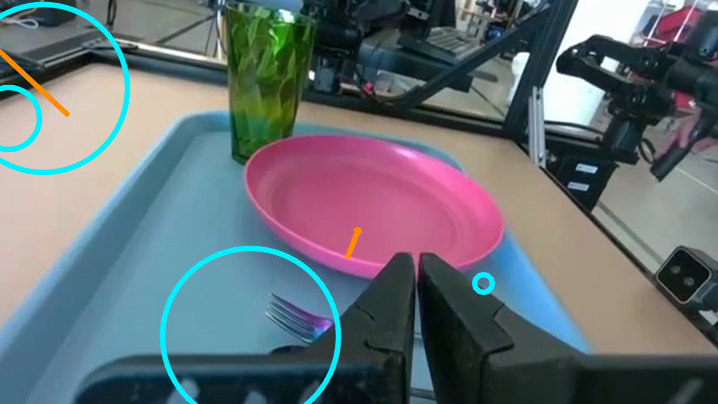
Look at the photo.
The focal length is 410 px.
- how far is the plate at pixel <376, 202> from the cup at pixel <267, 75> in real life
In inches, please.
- 6.6 inches
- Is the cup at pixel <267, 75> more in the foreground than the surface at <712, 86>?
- Yes
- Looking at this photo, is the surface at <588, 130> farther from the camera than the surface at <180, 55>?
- Yes
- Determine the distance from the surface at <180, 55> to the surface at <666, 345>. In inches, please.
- 30.1 inches
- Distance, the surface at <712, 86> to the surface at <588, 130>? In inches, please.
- 9.4 inches
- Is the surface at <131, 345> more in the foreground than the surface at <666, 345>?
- Yes
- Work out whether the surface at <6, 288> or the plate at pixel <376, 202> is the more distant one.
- The plate at pixel <376, 202>
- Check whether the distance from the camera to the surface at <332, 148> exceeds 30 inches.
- No
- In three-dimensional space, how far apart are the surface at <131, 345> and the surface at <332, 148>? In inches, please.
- 11.3 inches
